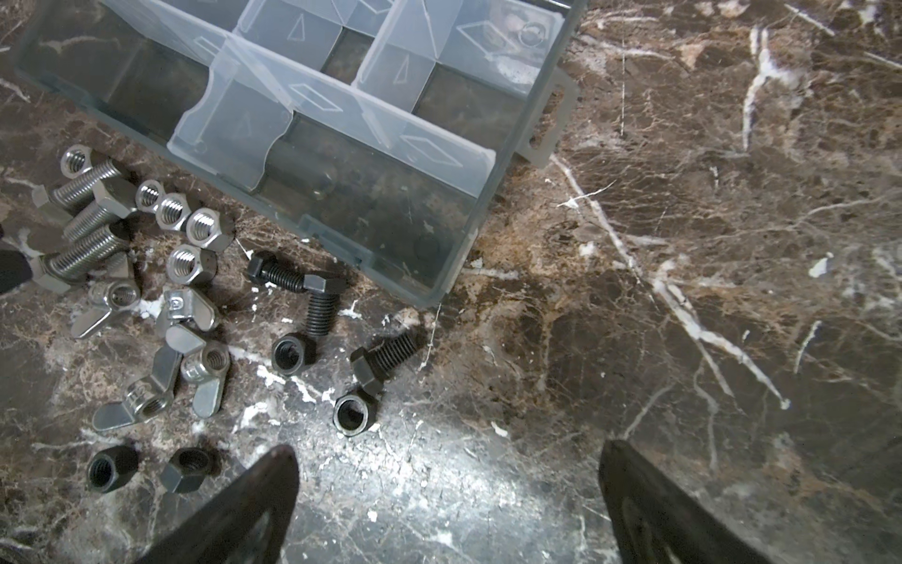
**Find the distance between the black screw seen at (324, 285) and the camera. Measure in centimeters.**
17.2 centimetres

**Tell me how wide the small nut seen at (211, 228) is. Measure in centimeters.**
3.0 centimetres

